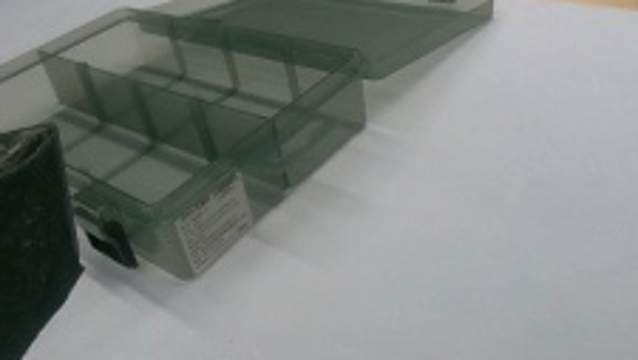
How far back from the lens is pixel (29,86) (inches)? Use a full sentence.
In camera coordinates, pixel (29,86) has a depth of 14.4 inches.

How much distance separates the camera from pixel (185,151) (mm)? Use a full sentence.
From where the picture was taken, pixel (185,151) is about 320 millimetres away.

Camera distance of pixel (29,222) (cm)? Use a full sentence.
From the lens, pixel (29,222) is about 7.6 centimetres away.

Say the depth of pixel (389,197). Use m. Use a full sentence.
Pixel (389,197) has a depth from the camera of 0.268 metres.

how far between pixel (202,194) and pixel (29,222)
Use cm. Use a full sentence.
A string stretched from pixel (202,194) to pixel (29,222) would measure 15.7 centimetres.

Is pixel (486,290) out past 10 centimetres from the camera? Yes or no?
yes

